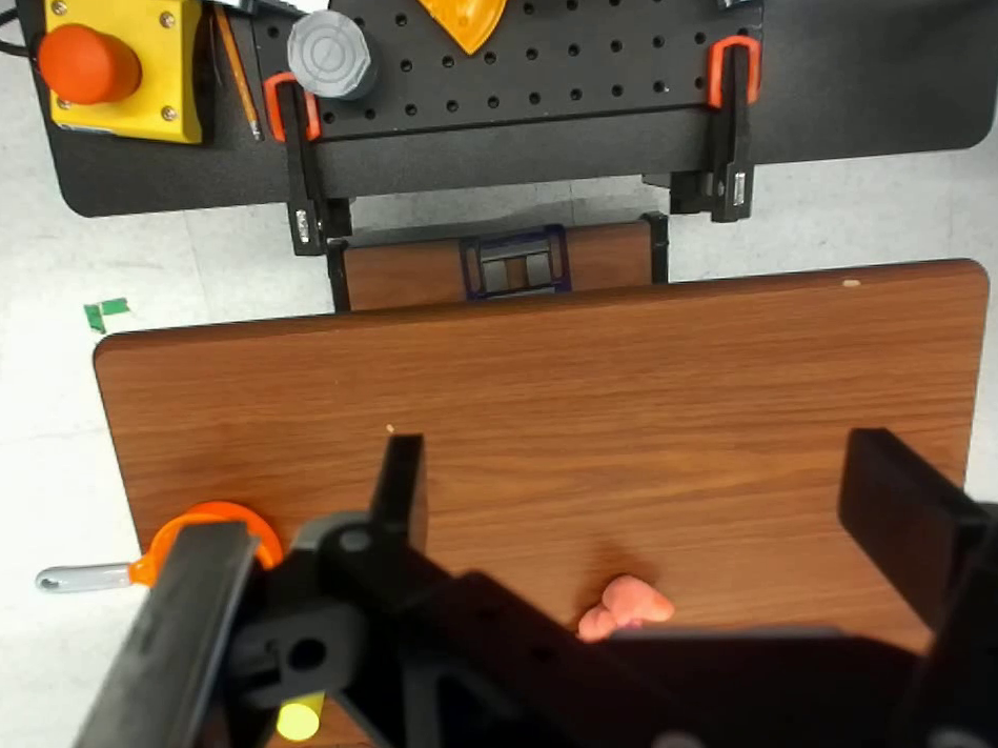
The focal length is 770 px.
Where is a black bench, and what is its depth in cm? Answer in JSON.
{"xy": [531, 162], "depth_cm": 50.2}
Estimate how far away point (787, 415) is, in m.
0.56
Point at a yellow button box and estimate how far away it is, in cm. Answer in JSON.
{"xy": [134, 67], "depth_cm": 42.2}
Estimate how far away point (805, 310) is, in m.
0.53
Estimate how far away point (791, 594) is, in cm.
59.5
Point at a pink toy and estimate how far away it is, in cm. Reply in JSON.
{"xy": [630, 602], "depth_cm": 55.7}
